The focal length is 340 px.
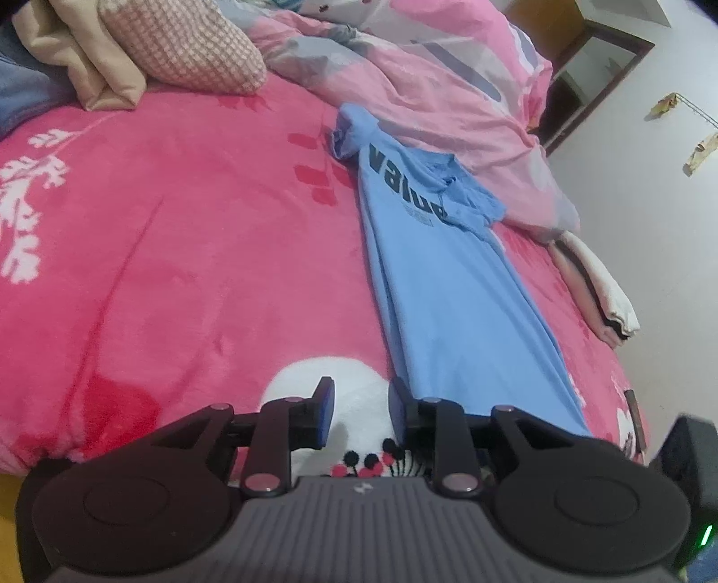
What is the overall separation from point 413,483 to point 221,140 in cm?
35.6

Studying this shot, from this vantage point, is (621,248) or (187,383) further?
(621,248)

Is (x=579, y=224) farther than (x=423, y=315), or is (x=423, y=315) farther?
(x=579, y=224)

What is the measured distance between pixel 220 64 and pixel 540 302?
62.0 cm

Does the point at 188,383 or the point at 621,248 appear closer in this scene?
the point at 188,383

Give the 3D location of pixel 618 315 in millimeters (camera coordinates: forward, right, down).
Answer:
(624, 614, 19)

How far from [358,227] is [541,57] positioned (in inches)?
35.39

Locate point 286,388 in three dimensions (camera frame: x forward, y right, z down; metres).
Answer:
(0.188, -0.043, 0.047)

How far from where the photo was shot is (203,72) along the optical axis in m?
0.320

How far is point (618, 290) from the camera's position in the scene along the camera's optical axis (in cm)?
67.3

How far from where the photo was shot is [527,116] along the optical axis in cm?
76.6

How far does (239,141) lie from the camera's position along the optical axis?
318mm

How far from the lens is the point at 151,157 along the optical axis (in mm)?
228

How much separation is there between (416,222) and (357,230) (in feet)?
0.395

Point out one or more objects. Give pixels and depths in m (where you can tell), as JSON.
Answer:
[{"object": "rumpled pink duvet", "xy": [449, 90], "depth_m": 0.598}, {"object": "light blue T-shirt", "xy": [449, 278], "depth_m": 0.376}, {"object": "pink blanket", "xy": [180, 224], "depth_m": 0.208}, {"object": "checked pillow", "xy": [180, 45]}]

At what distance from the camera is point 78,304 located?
0.442 ft

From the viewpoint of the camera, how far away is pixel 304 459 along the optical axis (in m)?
0.168

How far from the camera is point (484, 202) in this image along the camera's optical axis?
1.931 ft
